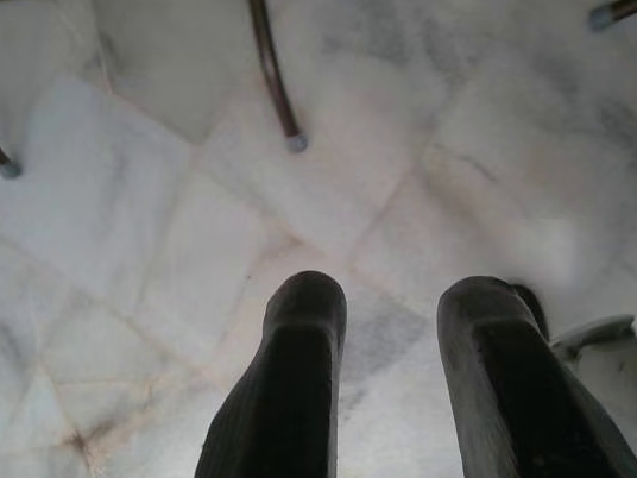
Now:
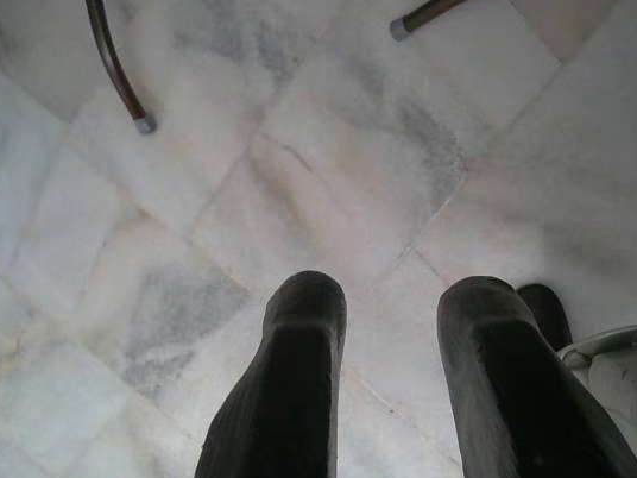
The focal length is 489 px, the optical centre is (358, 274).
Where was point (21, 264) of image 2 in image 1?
[149, 306]
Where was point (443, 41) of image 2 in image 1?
out of view
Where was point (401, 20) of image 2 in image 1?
[607, 8]
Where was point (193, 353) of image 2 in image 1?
[362, 392]
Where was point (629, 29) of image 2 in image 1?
out of view
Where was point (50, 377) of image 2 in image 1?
[192, 430]
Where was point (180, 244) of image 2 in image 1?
[340, 273]
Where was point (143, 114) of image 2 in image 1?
[298, 130]
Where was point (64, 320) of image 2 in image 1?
[204, 365]
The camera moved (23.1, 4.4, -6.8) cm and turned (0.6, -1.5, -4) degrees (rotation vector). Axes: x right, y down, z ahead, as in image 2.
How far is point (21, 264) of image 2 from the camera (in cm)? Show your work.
In image 1: (149, 306)
Lens distortion: small
Without the rotation = (149, 306) rotated by (-0.6, 1.5, 4) degrees = (162, 297)
Parallax in x = 162 - 21 = 141 px
Pixels from centre = 162 - 358 = -196 px
Depth = (focal length * move right - pixels from centre * move ahead) / parallax = (489 * 23.1 - (-196) * (-6.8)) / 141 = (11295.9 - 1332.8) / 141 = 9963.1 / 141 = 70.7 cm
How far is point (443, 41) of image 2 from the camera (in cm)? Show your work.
In image 1: out of view, so can't triangulate
Estimated depth: about 56.2 cm
